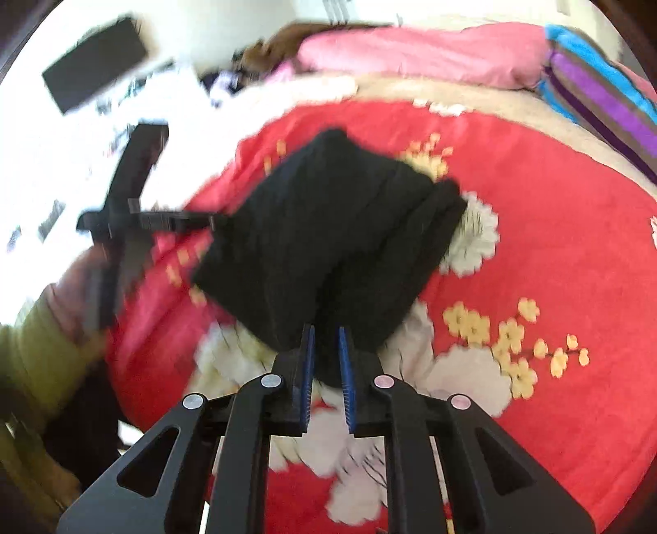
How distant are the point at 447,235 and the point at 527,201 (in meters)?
0.136

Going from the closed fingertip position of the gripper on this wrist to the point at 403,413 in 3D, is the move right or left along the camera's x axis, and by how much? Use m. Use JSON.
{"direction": "right", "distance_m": 0.020}

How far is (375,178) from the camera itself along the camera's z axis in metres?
0.200

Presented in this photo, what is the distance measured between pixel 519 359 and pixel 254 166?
43.7cm

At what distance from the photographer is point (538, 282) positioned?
168mm

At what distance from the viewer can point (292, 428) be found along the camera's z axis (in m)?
0.061

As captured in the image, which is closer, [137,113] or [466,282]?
[466,282]

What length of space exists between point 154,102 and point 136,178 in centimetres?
161.3

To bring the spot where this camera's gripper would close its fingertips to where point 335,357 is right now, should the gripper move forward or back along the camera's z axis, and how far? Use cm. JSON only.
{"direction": "forward", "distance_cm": 2.5}

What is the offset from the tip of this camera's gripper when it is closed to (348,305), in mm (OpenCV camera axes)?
(13, -14, 32)

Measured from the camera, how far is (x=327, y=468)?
13.5cm

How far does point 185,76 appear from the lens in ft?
3.686

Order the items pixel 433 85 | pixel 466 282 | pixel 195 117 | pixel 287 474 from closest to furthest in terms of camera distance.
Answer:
pixel 287 474 → pixel 466 282 → pixel 433 85 → pixel 195 117

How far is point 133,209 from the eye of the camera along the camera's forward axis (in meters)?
0.149

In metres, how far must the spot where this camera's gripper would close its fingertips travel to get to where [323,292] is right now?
0.050

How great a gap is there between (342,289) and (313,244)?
0.042 meters

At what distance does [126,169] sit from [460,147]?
39.2cm

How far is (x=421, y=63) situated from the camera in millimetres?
483

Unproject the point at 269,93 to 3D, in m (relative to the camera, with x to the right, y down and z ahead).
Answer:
(-0.206, -0.649, 0.745)

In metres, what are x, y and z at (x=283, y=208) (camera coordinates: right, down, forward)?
(-0.036, -0.052, 0.207)

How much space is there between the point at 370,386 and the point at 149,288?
1.145 feet

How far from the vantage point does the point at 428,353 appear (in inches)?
6.58

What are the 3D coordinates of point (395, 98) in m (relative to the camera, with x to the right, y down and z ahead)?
(0.163, -0.401, 0.473)

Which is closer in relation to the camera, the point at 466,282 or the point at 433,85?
the point at 466,282

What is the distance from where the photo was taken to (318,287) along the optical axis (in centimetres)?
17.6

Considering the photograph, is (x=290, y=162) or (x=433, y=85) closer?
(x=290, y=162)

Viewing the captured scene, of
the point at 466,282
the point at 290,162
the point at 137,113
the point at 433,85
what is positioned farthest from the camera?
the point at 137,113
